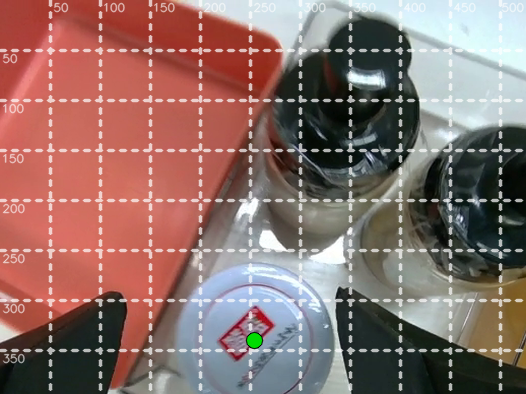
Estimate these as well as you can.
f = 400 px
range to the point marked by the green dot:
6 in
